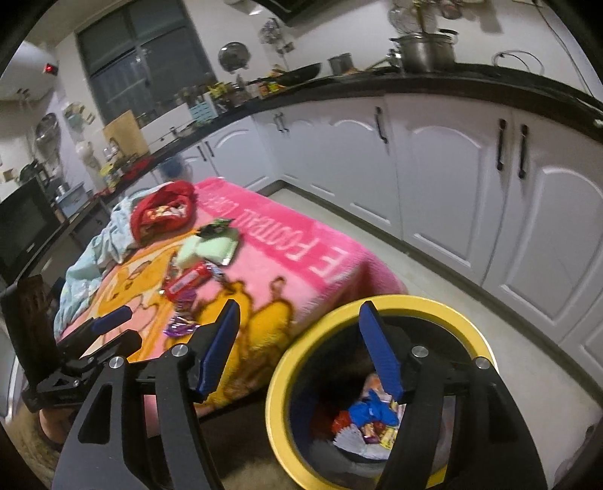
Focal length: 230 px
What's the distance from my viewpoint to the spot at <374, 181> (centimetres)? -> 86.0 cm.
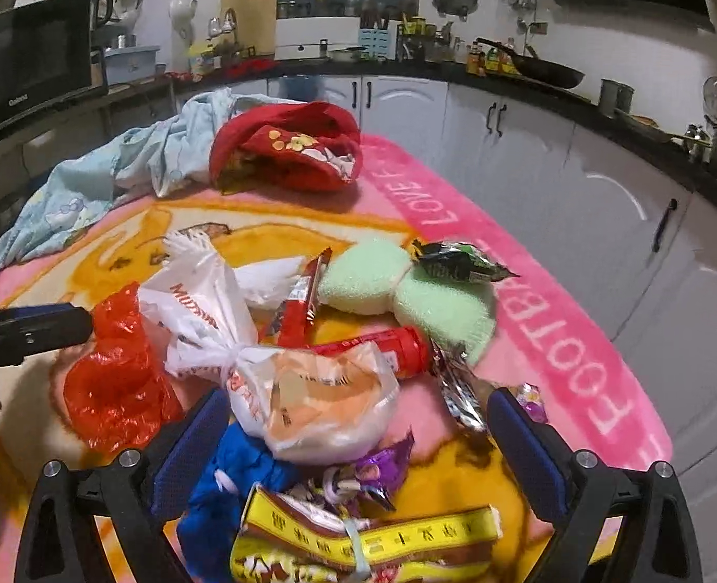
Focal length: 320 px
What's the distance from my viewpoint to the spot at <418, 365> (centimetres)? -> 18.8 cm.
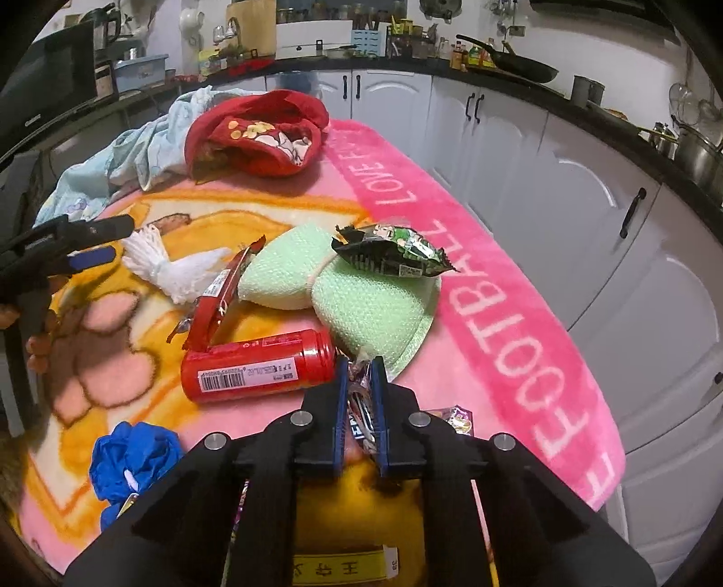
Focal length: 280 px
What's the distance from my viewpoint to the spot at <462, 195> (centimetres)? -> 111.8 cm.
